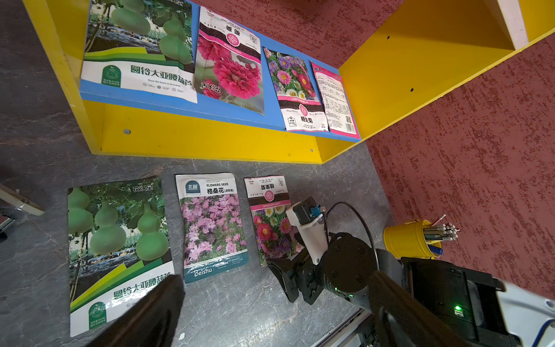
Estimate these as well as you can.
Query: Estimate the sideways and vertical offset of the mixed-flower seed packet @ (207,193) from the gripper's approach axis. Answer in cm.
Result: The gripper should go 12.9 centimeters to the left and 11.2 centimeters down.
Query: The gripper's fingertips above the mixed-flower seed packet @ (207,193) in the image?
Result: No.
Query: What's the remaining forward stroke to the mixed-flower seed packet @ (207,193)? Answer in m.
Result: About 0.250 meters.
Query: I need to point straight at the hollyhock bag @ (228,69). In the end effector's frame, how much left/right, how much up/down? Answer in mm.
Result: To line the gripper up with the hollyhock bag @ (228,69) in its own frame, it should move 74 millimeters to the left and 85 millimeters up.
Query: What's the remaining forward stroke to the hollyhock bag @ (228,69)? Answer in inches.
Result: About 11.1 inches.
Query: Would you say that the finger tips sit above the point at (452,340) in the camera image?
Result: Yes.
